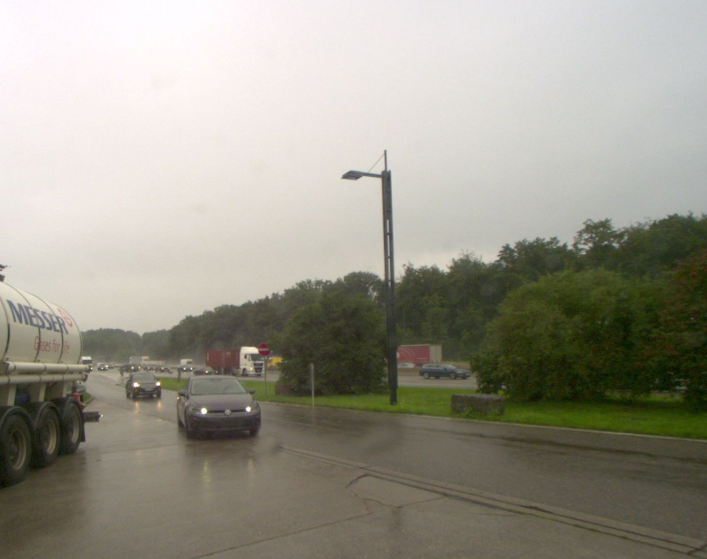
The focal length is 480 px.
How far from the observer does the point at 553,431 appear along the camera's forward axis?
38.2ft

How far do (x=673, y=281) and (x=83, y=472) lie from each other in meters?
15.9

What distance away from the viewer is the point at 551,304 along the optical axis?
61.0ft

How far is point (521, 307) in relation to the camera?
16.6 meters

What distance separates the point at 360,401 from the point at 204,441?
36.7ft

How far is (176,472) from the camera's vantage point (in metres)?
7.13

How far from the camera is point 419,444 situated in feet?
32.5

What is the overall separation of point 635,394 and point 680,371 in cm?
114

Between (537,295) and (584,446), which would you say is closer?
(584,446)

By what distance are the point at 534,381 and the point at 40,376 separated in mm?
13643

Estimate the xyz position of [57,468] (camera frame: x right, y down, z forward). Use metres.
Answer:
(-5.28, 3.29, 7.30)

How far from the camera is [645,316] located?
1501 cm

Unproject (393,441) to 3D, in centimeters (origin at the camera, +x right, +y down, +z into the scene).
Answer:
(79, 350, 1034)

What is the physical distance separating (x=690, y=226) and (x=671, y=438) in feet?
325

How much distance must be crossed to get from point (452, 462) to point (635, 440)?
453 cm

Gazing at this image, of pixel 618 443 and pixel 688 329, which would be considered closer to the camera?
pixel 618 443

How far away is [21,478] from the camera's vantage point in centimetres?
584

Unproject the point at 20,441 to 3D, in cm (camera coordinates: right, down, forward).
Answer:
(-490, 231, 600)

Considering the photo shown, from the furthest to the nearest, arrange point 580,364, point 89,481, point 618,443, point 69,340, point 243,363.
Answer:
point 243,363, point 580,364, point 618,443, point 69,340, point 89,481

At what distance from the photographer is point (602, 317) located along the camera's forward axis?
14.9 meters

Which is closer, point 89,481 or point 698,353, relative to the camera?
point 89,481

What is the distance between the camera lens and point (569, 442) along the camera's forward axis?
10.0 metres

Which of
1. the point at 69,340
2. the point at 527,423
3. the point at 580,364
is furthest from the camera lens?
the point at 580,364
